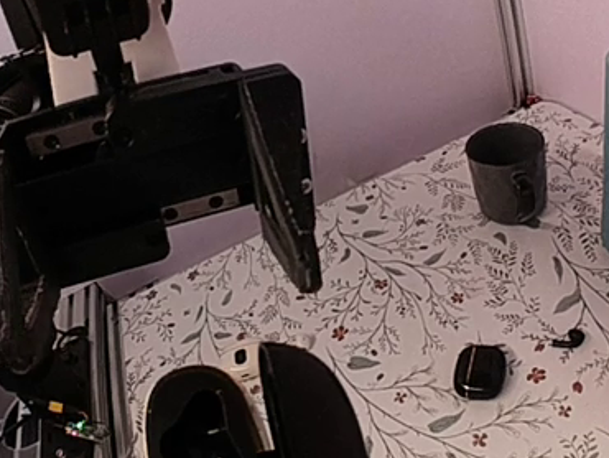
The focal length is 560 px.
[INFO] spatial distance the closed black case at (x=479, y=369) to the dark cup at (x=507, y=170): 21.7 cm.
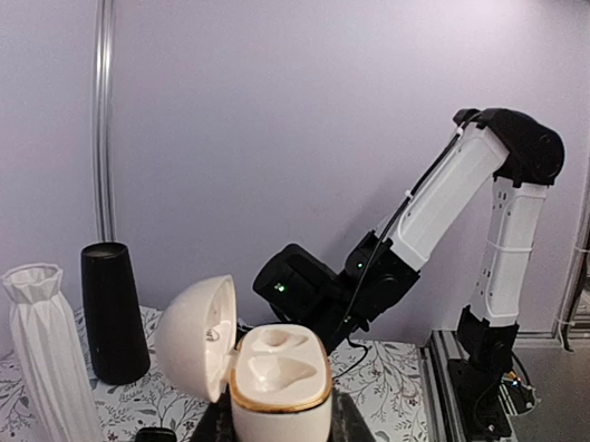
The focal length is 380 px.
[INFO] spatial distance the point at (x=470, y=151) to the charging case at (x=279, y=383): 37.9 cm.
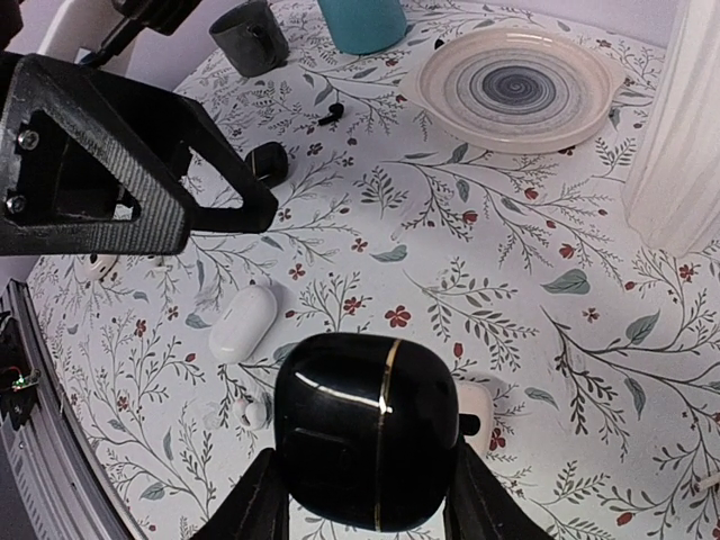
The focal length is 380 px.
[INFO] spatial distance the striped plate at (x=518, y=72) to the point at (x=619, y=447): 33.5 cm.
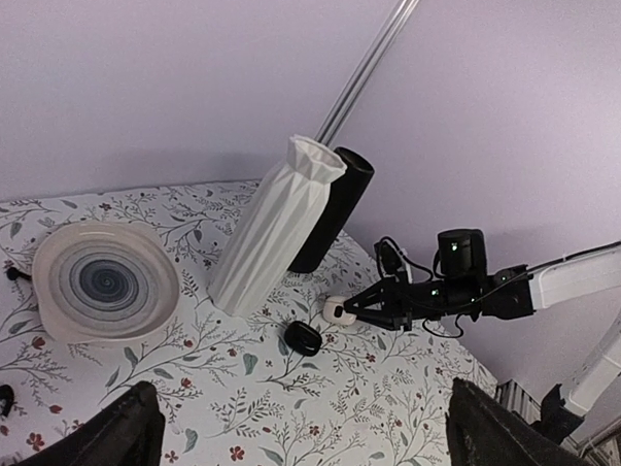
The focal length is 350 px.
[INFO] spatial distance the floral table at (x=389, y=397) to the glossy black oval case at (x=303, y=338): 16.3 cm.
